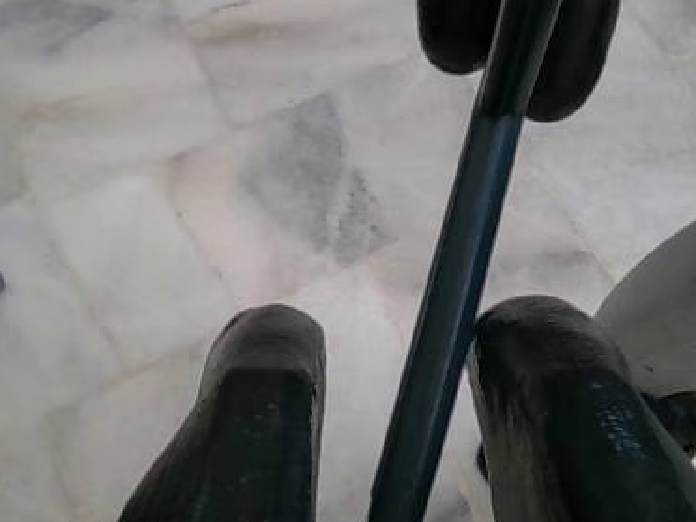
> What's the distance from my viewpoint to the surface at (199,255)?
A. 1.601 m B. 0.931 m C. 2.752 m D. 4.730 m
B.
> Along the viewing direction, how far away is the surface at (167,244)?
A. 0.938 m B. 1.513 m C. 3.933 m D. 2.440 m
A.
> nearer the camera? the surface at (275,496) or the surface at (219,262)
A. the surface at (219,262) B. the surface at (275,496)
B.
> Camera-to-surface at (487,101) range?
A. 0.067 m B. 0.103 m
B.
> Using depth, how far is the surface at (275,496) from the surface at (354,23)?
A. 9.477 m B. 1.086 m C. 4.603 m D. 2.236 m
B.
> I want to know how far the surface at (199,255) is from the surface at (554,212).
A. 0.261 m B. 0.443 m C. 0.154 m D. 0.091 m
B.
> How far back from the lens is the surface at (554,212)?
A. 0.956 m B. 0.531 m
A.
